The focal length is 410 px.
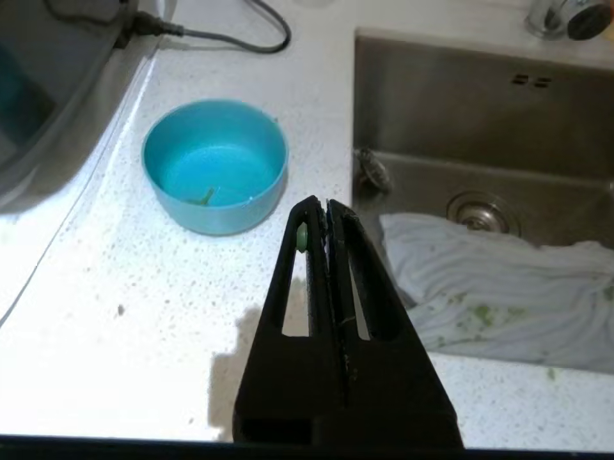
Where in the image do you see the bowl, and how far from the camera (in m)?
(215, 165), 0.355 m

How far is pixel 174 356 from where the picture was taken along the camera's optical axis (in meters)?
0.283

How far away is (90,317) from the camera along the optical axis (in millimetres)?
292

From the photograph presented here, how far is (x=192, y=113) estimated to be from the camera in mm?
334

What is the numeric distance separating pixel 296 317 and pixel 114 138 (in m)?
0.228

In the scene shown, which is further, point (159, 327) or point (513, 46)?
point (513, 46)

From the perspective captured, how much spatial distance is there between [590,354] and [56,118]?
2.212 ft

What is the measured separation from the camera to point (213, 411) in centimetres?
26.8

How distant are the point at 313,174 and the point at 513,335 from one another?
14.54 inches

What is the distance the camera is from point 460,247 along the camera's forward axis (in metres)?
0.583

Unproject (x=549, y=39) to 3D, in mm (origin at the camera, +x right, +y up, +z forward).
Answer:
(300, 236, 522)

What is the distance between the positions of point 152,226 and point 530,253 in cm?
51.7

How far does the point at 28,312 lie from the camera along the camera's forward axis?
288 millimetres

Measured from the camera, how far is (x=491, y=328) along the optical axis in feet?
1.778

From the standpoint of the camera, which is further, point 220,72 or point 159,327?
point 220,72

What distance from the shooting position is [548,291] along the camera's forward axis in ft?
1.922

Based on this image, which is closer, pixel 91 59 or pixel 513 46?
pixel 91 59

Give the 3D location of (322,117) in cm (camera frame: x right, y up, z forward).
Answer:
(1.5, 10.9, 40.1)
